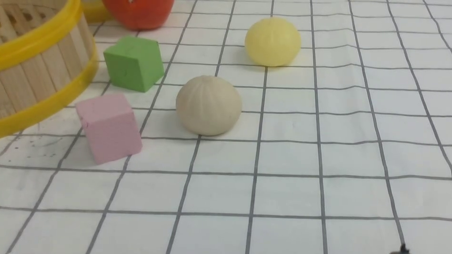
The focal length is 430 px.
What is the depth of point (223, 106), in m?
0.332
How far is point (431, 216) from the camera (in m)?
0.289
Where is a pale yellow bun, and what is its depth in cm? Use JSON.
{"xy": [272, 41], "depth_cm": 40.8}
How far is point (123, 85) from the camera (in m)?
0.399
